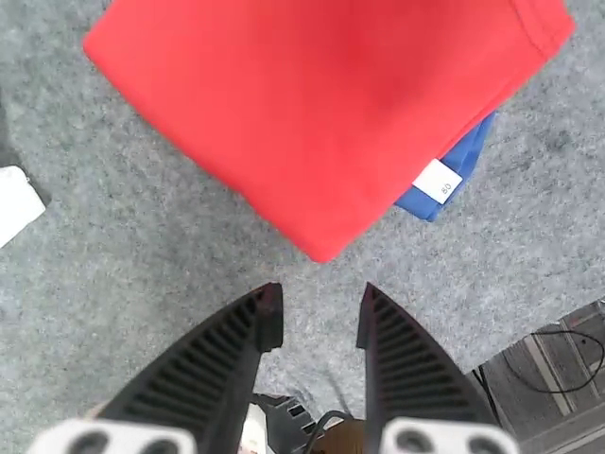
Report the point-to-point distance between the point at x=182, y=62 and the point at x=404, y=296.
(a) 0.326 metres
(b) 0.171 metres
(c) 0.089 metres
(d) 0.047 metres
(b) 0.171 metres
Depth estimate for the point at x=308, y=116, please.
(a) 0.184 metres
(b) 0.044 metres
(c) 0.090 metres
(a) 0.184 metres
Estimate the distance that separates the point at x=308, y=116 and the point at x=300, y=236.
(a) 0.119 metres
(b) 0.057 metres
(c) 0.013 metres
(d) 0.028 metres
(b) 0.057 metres
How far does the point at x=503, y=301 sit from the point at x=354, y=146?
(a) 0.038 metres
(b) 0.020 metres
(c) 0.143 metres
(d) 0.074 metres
(c) 0.143 metres
